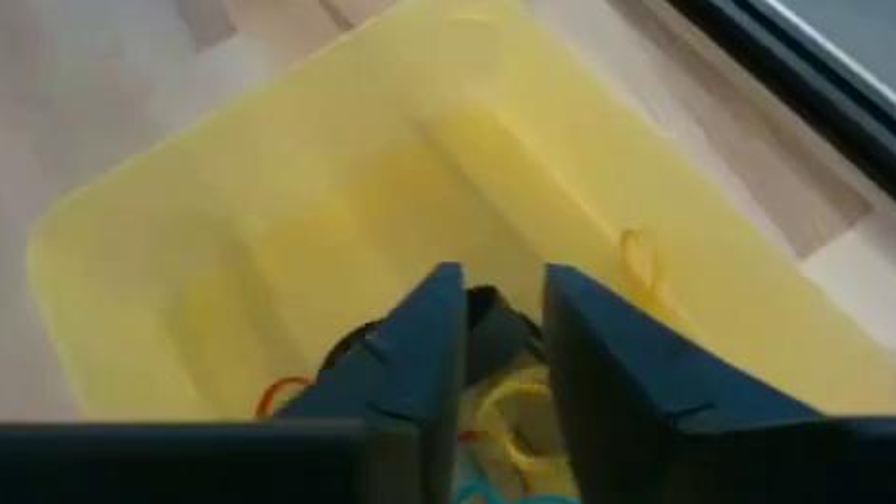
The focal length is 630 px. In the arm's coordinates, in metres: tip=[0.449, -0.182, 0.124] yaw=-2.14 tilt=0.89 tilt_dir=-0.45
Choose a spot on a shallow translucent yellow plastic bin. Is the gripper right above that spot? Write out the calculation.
Shallow translucent yellow plastic bin: pixel (439, 145)
Where the gripper would land: (537, 420)
Error right in the picture: about -0.036 m
Error up in the picture: about 0.118 m
Picture right, in the arm's axes = (cos(yaw), sin(yaw)) = (cos(-2.14), sin(-2.14)) = (-0.539, -0.842)
Picture up, in the arm's axes = (-sin(yaw), cos(yaw)) = (0.842, -0.539)
Move = error right * picture right + error up * picture up = -0.036 * (-0.539, -0.842) + 0.118 * (0.842, -0.539) = (0.119, -0.033) m
New position = tip + move = (0.449, -0.182) + (0.119, -0.033) = (0.568, -0.215) m
Length of the move = sqrt(0.119^2 + (-0.033)^2) = 0.123 m
Lined up (within 0.02 m)? 0.123 >= 0.02, so no
